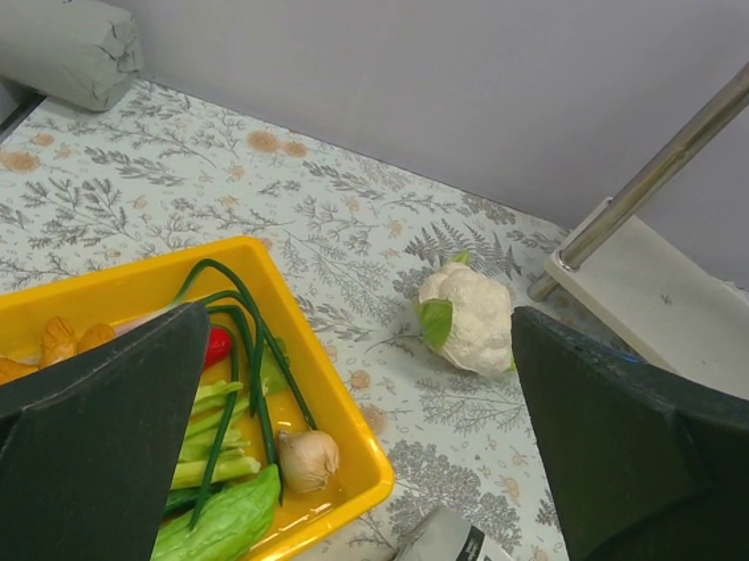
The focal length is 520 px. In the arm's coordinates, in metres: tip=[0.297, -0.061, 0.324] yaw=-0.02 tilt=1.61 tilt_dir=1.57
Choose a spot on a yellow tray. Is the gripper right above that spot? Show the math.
Yellow tray: at (4, 326)
Going straight down, the gripper lands at: (223, 536)
Error right in the image ≈ -0.176 m
Error up in the image ≈ 0.117 m
Image right, in the arm's axes = (cos(yaw), sin(yaw)) = (cos(-0.02), sin(-0.02)) = (1.000, -0.020)
Image up, in the arm's axes = (-sin(yaw), cos(yaw)) = (0.020, 1.000)
Move = error right × image right + error up × image up = -0.176 × (1.000, -0.020) + 0.117 × (0.020, 1.000) = (-0.174, 0.121) m
Goal = tip + move = (0.297, -0.061) + (-0.174, 0.121) = (0.123, 0.060) m
Distance to move = √((-0.174)² + 0.121²) = 0.212 m
Lined up (within 0.02 m)? 0.212 ≥ 0.02, so no
